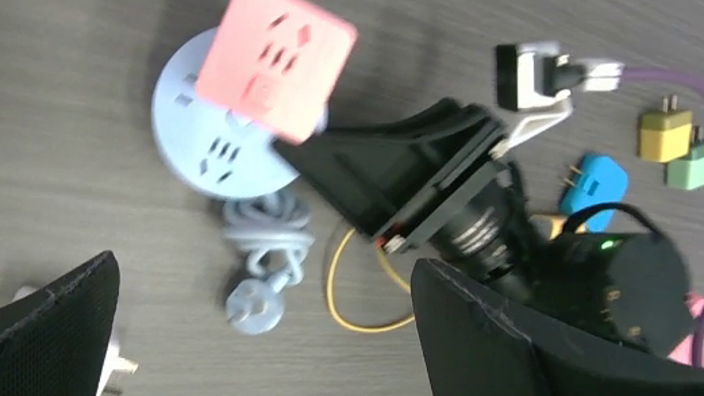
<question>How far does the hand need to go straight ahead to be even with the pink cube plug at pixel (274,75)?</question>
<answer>116 millimetres</answer>
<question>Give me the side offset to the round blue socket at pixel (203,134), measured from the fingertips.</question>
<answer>left 40 millimetres</answer>
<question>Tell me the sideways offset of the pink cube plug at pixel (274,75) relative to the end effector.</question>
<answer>right 1 millimetre</answer>
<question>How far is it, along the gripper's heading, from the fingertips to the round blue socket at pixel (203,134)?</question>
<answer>139 millimetres</answer>
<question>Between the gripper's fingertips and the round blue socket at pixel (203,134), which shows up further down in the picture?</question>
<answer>the gripper's fingertips</answer>
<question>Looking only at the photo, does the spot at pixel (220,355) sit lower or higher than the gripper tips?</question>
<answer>lower</answer>
